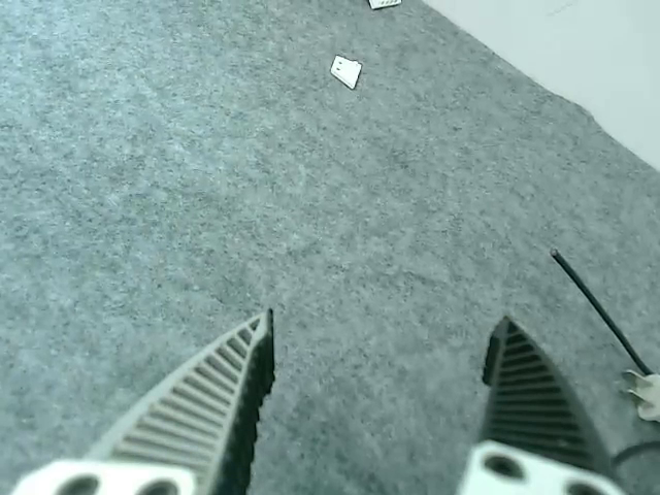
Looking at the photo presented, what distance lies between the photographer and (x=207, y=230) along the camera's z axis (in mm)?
200

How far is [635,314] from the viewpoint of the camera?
9.55 inches

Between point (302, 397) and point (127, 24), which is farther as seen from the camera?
point (127, 24)

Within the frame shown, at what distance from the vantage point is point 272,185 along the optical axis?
222 mm

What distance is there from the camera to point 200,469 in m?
0.077

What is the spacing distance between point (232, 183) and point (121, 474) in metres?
0.157

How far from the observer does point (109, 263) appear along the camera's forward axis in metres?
0.181

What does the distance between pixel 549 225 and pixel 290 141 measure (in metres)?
0.148

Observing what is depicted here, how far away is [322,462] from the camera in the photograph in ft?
0.546

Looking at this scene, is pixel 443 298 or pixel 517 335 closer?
pixel 517 335

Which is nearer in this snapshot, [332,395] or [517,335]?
[517,335]

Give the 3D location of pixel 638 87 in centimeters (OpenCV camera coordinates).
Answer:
(20.2, -9.9, 29.8)

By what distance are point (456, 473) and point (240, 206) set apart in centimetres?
13.9

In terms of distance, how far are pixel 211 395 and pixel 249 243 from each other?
0.370 ft

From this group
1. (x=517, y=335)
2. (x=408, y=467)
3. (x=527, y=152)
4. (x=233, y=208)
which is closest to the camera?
(x=517, y=335)

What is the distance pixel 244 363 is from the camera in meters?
0.104

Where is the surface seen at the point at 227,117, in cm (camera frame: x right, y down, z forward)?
(-4.6, -6.3, 23.4)

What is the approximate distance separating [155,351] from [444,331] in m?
0.121

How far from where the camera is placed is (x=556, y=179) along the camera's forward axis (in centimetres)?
27.6

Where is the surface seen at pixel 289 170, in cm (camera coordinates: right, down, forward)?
(-1.5, -3.5, 22.9)

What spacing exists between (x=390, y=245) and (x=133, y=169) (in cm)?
12.0

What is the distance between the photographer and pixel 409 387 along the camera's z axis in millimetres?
191

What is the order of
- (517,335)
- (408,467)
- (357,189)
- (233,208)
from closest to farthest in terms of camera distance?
(517,335) → (408,467) → (233,208) → (357,189)
